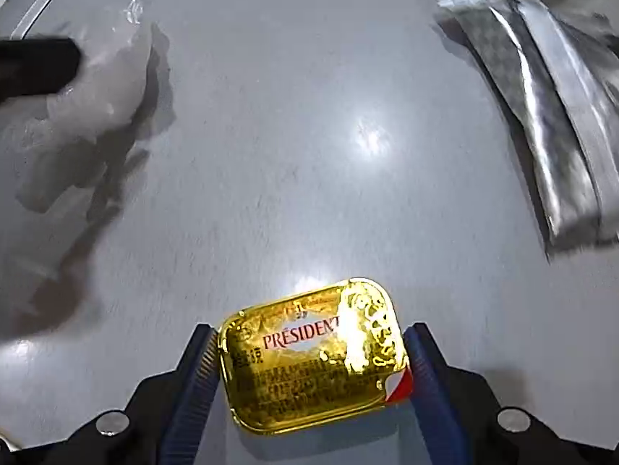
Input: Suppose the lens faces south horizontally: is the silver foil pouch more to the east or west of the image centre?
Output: West
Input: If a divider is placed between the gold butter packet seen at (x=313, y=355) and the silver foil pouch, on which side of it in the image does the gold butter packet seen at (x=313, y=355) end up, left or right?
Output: Left
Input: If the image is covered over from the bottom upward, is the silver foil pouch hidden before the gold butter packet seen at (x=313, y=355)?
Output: No
